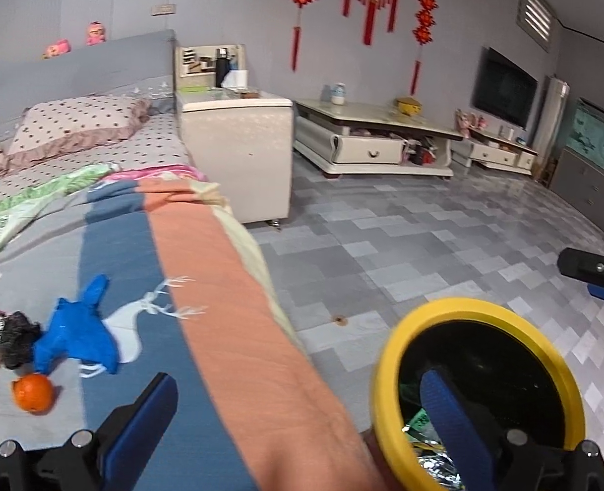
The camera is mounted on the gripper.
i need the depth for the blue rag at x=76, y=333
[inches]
10.1 inches
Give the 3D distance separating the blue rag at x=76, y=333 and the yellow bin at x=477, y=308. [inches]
18.8 inches
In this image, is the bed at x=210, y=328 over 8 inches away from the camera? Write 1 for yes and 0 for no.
1
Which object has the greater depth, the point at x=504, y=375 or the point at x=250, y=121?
The point at x=250, y=121
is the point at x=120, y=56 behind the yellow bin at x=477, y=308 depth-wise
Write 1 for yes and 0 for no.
1
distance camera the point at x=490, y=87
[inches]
114.5 inches
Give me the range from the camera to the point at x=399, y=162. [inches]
86.1 inches
